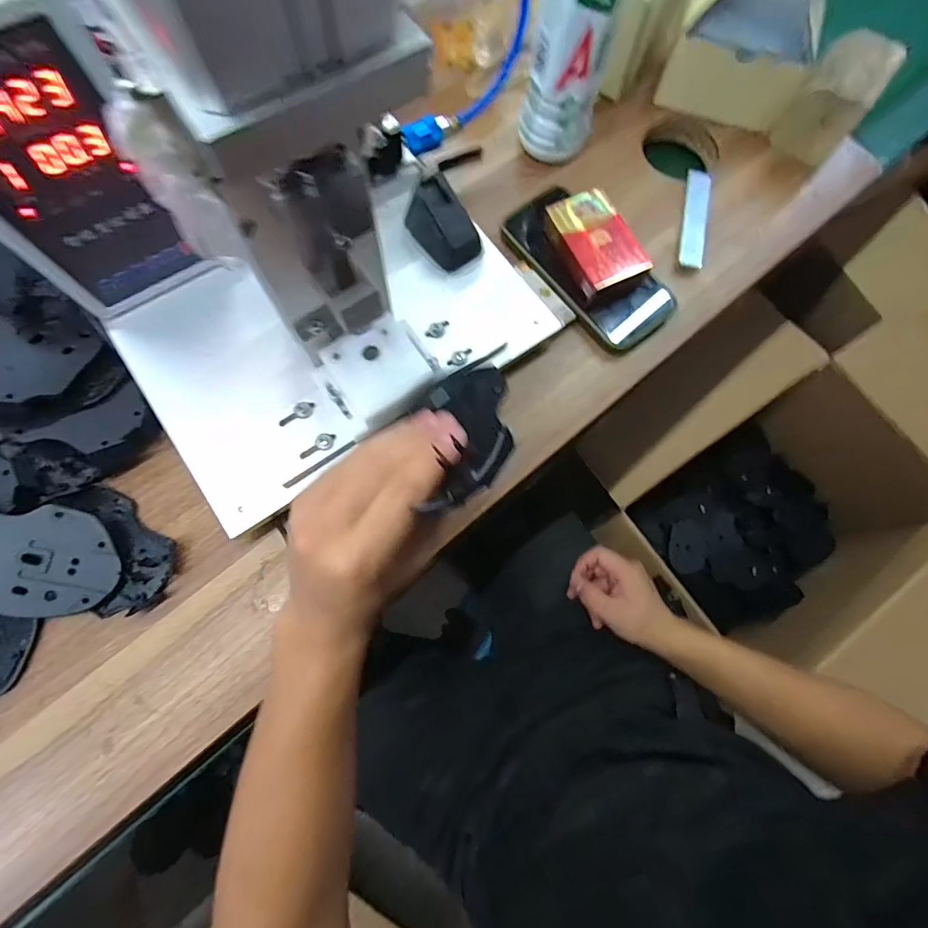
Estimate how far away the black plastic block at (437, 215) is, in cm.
37.4
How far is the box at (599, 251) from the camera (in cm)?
39.0
